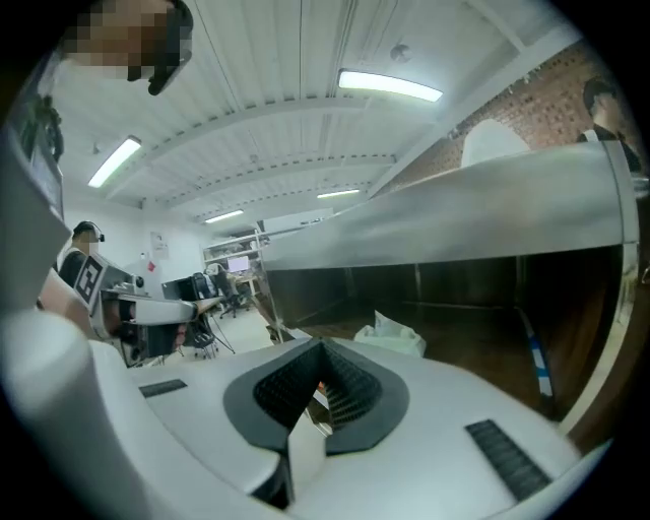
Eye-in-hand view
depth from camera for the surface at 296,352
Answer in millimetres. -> About 85 mm.
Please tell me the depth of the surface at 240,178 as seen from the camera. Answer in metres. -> About 3.211 m.
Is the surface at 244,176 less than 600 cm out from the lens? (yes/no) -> Yes.
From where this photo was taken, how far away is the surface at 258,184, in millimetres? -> About 3617 mm.
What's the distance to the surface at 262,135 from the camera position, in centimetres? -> About 220.2 cm.
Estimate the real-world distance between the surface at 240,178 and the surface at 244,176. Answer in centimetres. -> About 11.1 cm.
